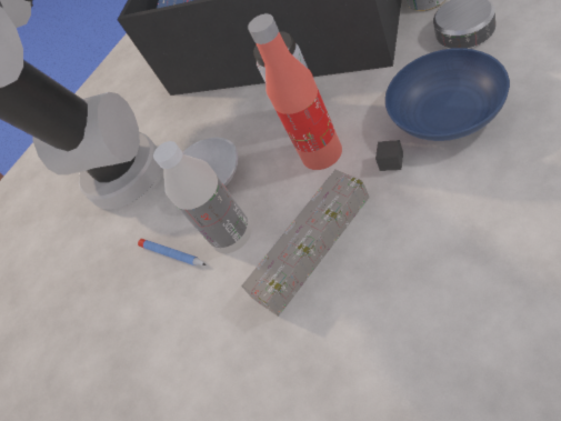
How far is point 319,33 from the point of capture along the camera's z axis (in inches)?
31.90

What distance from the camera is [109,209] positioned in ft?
2.892

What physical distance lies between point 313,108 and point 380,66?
8.16 inches

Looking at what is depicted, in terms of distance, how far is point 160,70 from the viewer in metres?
0.944

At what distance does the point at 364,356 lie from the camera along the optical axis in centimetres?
60.4

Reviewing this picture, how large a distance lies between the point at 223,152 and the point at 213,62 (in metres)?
0.166

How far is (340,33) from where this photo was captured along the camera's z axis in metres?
0.803

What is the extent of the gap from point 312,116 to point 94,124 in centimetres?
30.6

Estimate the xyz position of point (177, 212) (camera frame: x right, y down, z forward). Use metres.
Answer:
(-0.152, 0.003, 0.824)

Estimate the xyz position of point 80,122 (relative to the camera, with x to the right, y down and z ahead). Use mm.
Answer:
(-274, -121, 763)

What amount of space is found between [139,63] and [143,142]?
0.278 metres

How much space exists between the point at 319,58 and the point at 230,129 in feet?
0.582

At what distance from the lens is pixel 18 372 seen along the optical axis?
0.761 meters

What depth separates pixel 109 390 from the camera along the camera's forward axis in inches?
27.33

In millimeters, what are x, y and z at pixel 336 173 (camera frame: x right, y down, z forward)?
(70, -47, 710)

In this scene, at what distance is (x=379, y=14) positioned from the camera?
0.762 meters

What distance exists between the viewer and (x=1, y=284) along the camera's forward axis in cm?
87.2
